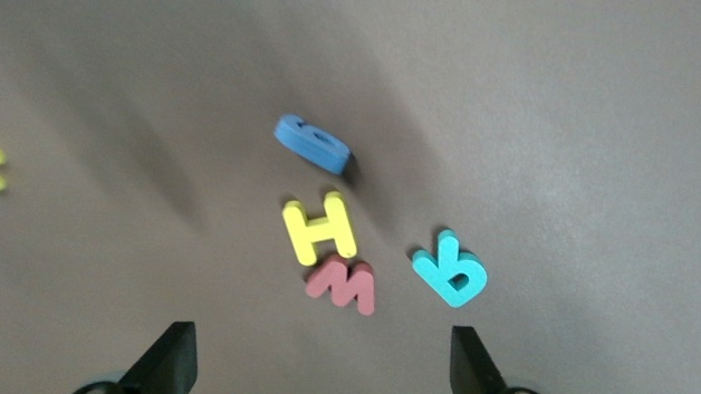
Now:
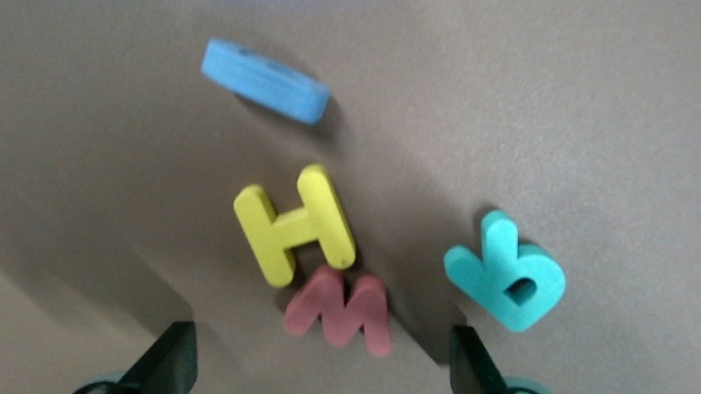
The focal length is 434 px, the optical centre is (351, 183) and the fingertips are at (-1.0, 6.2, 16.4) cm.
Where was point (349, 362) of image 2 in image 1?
[346, 317]
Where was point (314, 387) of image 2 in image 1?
[321, 332]
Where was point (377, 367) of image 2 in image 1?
[364, 322]
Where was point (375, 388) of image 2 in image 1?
[361, 337]
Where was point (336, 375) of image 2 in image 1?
[336, 325]
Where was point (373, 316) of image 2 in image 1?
[364, 290]
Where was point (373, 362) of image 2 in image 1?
[361, 318]
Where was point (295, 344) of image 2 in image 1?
[311, 303]
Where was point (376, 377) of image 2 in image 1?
[363, 329]
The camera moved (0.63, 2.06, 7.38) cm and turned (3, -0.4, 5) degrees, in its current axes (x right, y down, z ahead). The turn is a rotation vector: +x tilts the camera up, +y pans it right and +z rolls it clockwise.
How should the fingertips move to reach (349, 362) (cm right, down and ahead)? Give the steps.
Match in image 1: (346, 317)
Lens distortion: small
Corrected for the turn = (346, 317) rotated by (-3, 0.4, -5) degrees = (362, 342)
Parallax in y = 342 - 362 = -20 px
Pixels from centre = 342 - 183 = 159 px
Depth = (focal length * move down - pixels from centre * move ahead) / parallax = (434 * 2.06 - 159 * 7.38) / (-20) = (894.04 - 1173.42) / (-20) = -279.38 / (-20) = 14.0 cm
Right of the camera = (x - centre x) * depth / focal length = (349 - 351) * 14.0 / 434 = -0.1 cm
Down from the camera = (y - centre y) * depth / focal length = (362 - 183) * 14.0 / 434 = 5.8 cm
Offset = (right, down, depth) - fingertips = (-0.1, 5.8, 14.0) - (-1.0, 6.2, 16.4) = (0.9, -0.4, -2.4) cm
Is that point where the fingertips would close? maybe
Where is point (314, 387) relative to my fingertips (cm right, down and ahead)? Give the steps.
Match in image 1: (321, 332)
Lens distortion: small
Corrected for the turn = (321, 332) rotated by (-3, 0.4, -5) degrees = (338, 360)
Parallax in y = 360 - 387 = -27 px
Pixels from centre = 360 - 183 = 177 px
Depth = (focal length * move down - pixels from centre * move ahead) / parallax = (434 * 2.06 - 177 * 7.38) / (-27) = (894.04 - 1306.26) / (-27) = -412.22 / (-27) = 15.3 cm
Right of the camera = (x - centre x) * depth / focal length = (314 - 351) * 15.3 / 434 = -1.3 cm
Down from the camera = (y - centre y) * depth / focal length = (387 - 183) * 15.3 / 434 = 7.2 cm
Offset = (right, down, depth) - fingertips = (-1.3, 7.2, 15.3) - (-1.0, 6.2, 16.4) = (-0.3, 1.0, -1.1) cm
Is that point where the fingertips would close? yes
